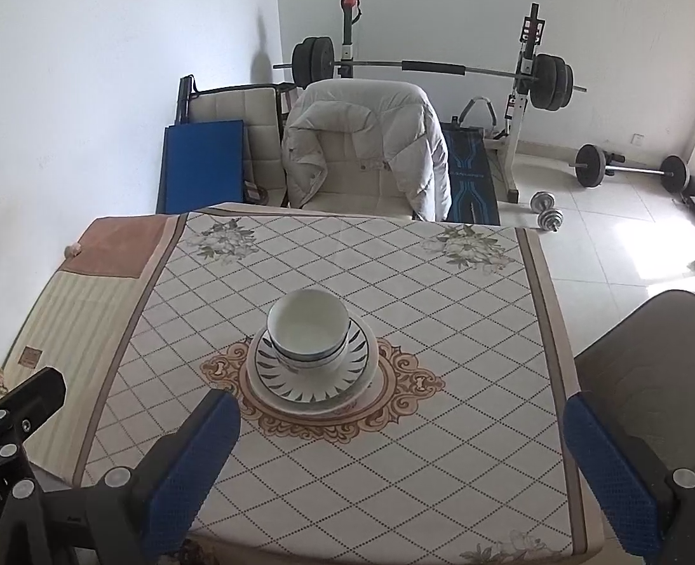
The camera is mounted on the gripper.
How much distance separates the camera from the spot at pixel (326, 323)? Answer: 550 mm
Need the camera-distance difference: the spot at pixel (482, 40) minus the spot at pixel (423, 335). Answer: 1256 mm
Estimate the camera's range to the spot at pixel (612, 278). Answer: 1618 mm
Report the depth difference of the spot at pixel (138, 360) with respect to the spot at pixel (555, 555). Answer: 274 mm
How far would I have to move to get from the spot at pixel (555, 555) to the spot at pixel (143, 201) in a straight line? Answer: 1445 mm
What's the straight distance from the spot at pixel (423, 335) over to the spot at pixel (612, 278)? Answer: 1519 mm
